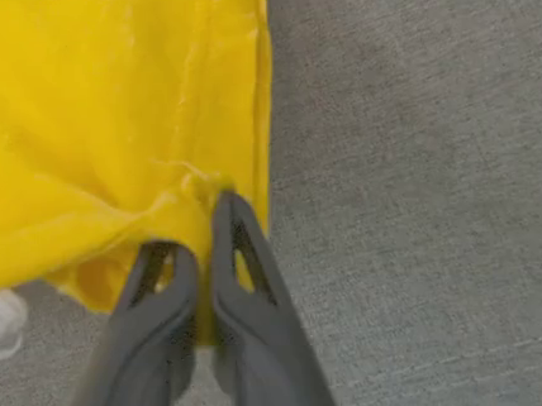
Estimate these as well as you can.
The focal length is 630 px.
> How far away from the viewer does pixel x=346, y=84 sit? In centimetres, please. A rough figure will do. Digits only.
18
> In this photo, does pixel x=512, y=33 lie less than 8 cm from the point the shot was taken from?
No
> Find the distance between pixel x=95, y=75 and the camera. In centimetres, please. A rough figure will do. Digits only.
18
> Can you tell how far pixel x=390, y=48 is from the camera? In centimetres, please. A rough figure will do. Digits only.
18
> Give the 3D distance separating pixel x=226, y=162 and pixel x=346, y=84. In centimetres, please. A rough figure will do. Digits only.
5
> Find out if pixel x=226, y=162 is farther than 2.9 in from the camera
Yes
